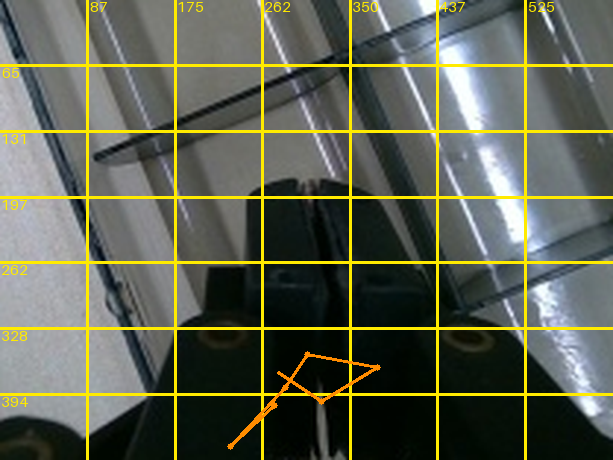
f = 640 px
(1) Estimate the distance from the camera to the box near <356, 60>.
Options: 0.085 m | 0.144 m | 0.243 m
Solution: 0.144 m
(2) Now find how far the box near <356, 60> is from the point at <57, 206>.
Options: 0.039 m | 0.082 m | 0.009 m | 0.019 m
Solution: 0.082 m
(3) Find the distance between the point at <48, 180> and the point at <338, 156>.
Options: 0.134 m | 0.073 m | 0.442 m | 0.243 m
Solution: 0.073 m
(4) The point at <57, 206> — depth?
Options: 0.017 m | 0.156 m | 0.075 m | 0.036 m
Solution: 0.156 m
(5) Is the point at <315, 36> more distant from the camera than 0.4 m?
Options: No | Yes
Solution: No
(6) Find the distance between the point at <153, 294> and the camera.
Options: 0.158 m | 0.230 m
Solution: 0.158 m
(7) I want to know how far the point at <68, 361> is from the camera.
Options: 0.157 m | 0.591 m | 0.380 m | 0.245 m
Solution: 0.157 m
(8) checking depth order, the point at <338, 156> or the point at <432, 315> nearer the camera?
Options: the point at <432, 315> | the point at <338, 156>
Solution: the point at <432, 315>
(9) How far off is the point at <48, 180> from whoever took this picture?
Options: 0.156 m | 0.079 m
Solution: 0.156 m
